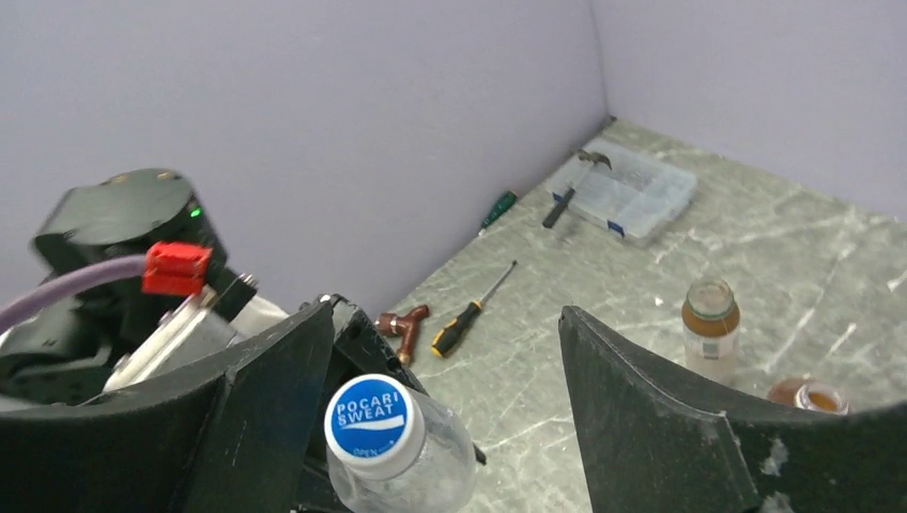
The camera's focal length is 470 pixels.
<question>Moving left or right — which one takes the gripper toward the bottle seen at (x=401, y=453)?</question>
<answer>Left.</answer>
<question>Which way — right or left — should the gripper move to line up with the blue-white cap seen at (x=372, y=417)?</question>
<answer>Left.</answer>
